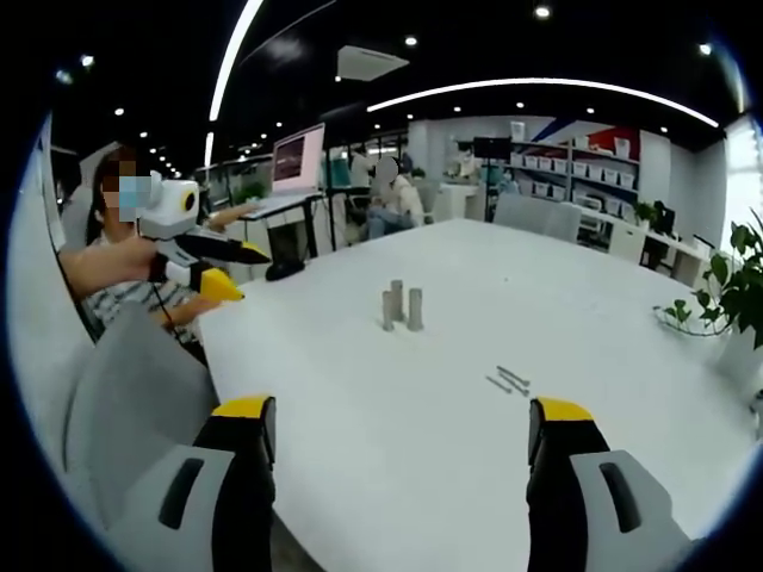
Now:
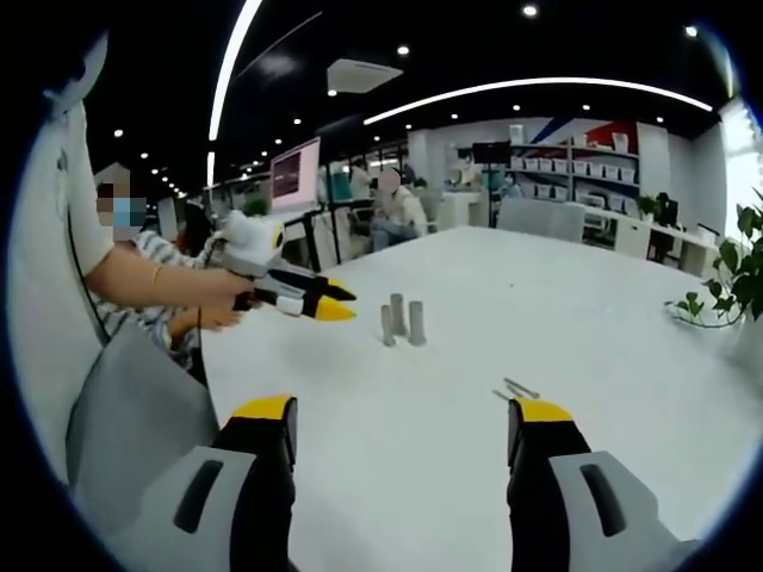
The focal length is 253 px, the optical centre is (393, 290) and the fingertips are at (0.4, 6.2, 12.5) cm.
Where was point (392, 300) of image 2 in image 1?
[393, 287]
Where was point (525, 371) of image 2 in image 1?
[518, 361]
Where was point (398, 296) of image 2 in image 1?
[399, 282]
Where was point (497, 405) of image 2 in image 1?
[490, 392]
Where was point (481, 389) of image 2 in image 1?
[475, 376]
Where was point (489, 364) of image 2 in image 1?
[483, 352]
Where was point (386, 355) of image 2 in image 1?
[385, 340]
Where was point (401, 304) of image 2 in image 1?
[401, 290]
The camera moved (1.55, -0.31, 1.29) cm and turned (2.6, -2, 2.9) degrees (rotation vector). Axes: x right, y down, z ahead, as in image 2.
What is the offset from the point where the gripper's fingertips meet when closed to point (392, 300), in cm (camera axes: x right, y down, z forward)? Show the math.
In image 1: (393, 287)
Lens distortion: small
Without the rotation = (393, 287) rotated by (-2.6, 2, -2.9) degrees = (402, 298)
Parallax in x = 402 − 392 = 10 px
Pixels from centre = 402 − 393 = 9 px
Depth = (focal length × move right − pixels from centre × move ahead) ÷ parallax = (253 × 1.55 − 9 × 1.29) ÷ 10 = (392.15 − 11.61) ÷ 10 = 380.54 ÷ 10 = 38.1 cm
Right of the camera = (x − centre x) × depth ÷ focal length = (392 − 393) × 38.1 ÷ 253 = -0.2 cm
Down from the camera = (y − centre y) × depth ÷ focal length = (300 − 290) × 38.1 ÷ 253 = 1.5 cm
Offset = (right, down, depth) − fingertips = (-0.2, 1.5, 38.1) − (0.4, 6.2, 12.5) = (-0.6, -4.7, 25.6) cm
Between the fingers? no
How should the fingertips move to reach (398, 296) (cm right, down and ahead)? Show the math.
In image 1: (399, 282)
Lens distortion: small
Without the rotation = (399, 282) rotated by (-2.6, 2, -2.9) degrees = (408, 293)
Parallax in x = 408 − 398 = 10 px
Pixels from centre = 408 − 393 = 15 px
Depth = (focal length × move right − pixels from centre × move ahead) ÷ parallax = (253 × 1.55 − 15 × 1.29) ÷ 10 = (392.15 − 19.35) ÷ 10 = 372.8 ÷ 10 = 37.3 cm
Right of the camera = (x − centre x) × depth ÷ focal length = (398 − 393) × 37.3 ÷ 253 = 0.7 cm
Down from the camera = (y − centre y) × depth ÷ focal length = (296 − 290) × 37.3 ÷ 253 = 0.9 cm
Offset = (right, down, depth) − fingertips = (0.7, 0.9, 37.3) − (0.4, 6.2, 12.5) = (0.3, -5.3, 24.8) cm
Between the fingers? no
